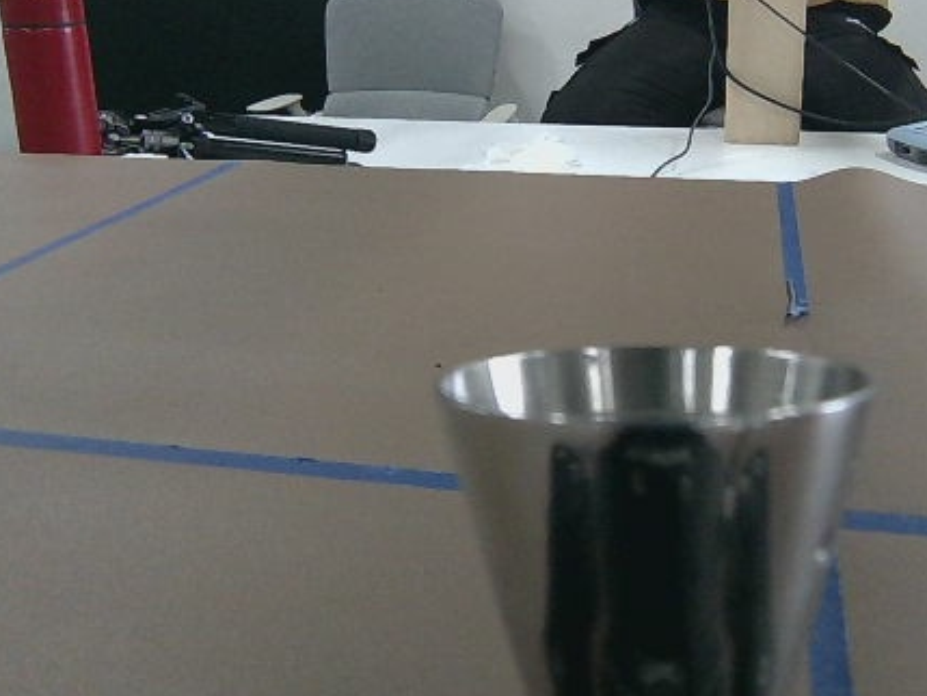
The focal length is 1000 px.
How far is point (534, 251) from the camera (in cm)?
54.6
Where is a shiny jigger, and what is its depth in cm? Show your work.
Position in the image: (655, 491)
Endpoints: (478, 530), (835, 530)
Span in the image = 835 - 478 = 357 px
Real span ~ 6.6 cm
Distance from the camera = focal length * real span / span in the image = 1000 * 6.6 / 357 = 18.5 cm
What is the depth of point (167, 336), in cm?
43.9
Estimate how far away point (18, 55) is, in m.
0.81
